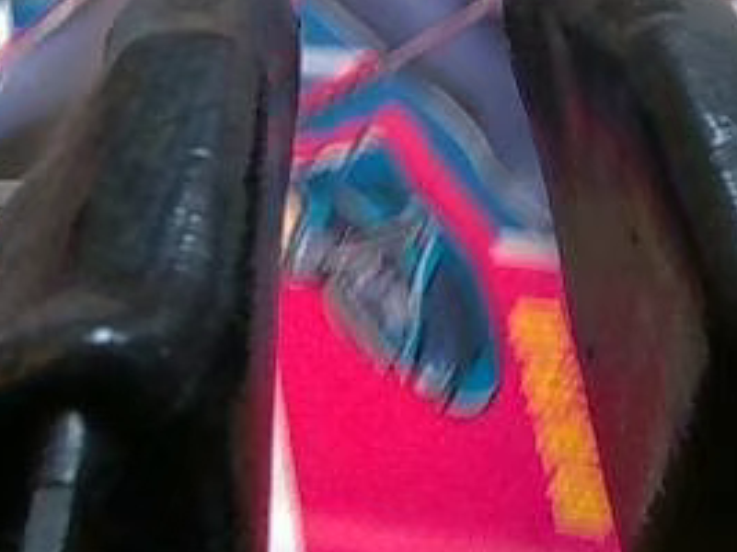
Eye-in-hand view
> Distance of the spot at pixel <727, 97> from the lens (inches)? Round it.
Around 3 in.
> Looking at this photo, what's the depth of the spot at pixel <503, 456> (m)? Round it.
The depth is 0.15 m.
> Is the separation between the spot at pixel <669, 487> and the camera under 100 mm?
yes
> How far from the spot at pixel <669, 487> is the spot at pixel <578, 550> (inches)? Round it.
Roughly 3 in.
